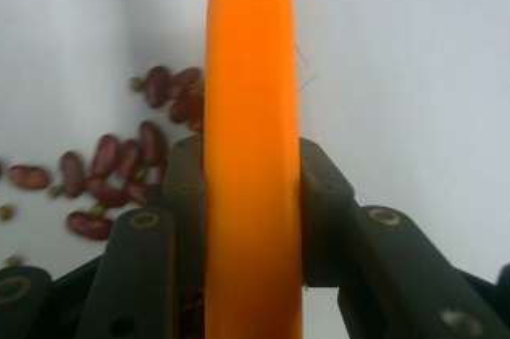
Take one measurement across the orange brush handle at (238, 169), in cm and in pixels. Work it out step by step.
True span ≈ 1.8 cm
Edge pixels: (205, 170), (299, 169)
Apparent span = √((299 − 205)² + (170 − 169)²) = 94 px
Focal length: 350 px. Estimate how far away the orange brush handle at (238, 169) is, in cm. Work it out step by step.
Depth = focal length × true span / apparent span = 350 × 1.8 / 94 = 6.7 cm
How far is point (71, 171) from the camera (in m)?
0.12
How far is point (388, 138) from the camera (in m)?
0.17
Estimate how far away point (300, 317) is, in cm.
6.6
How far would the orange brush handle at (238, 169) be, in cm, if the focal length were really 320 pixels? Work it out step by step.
Depth = focal length × true span / apparent span = 320 × 1.8 / 94 = 6.1 cm
